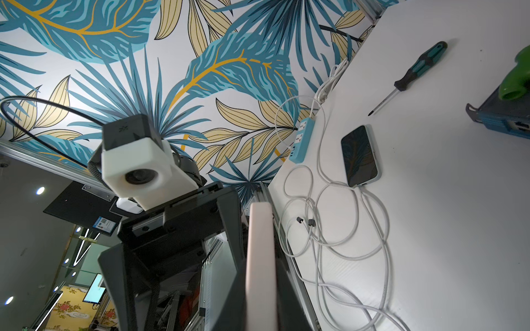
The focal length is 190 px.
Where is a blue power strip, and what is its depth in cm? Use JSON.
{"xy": [299, 151], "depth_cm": 64.1}
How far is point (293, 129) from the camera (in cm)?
79.0
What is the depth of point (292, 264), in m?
0.495
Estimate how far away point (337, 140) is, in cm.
54.2
